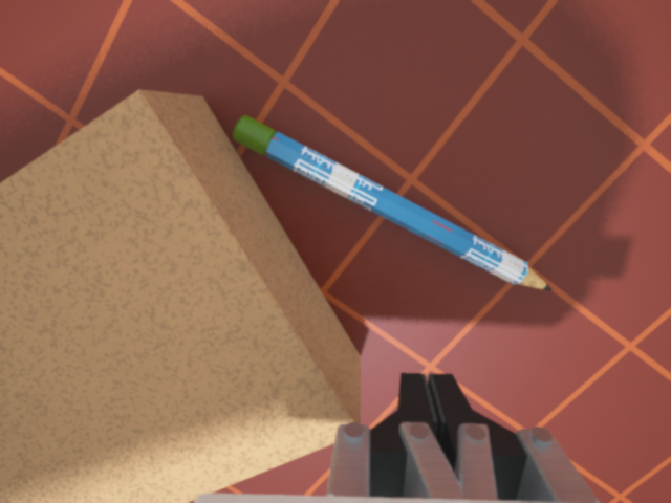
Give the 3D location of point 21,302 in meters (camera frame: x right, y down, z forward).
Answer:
(-0.098, 0.016, 0.129)

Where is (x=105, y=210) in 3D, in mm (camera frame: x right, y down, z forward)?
(-66, -12, 118)

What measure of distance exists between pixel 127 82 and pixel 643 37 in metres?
0.179

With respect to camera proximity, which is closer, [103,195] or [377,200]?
[103,195]

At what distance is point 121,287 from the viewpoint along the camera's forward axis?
0.126 m

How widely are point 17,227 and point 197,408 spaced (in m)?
0.078

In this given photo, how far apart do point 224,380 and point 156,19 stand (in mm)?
126

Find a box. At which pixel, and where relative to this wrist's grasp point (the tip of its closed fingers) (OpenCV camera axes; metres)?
(156, 319), offset (-0.082, -0.023, 0.005)

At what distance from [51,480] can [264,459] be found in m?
0.081

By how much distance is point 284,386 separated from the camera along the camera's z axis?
0.133m

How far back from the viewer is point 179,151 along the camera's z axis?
0.113 metres

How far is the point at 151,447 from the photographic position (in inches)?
5.70

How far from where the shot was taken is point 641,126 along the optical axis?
0.480ft

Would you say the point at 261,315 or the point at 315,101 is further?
the point at 315,101

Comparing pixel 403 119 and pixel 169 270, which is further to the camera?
pixel 403 119

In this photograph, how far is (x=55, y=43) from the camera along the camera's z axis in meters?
0.149

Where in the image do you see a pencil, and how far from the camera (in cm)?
(384,202), 15.1 cm

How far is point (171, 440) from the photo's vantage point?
14.3cm

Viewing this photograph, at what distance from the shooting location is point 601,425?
18.7 centimetres
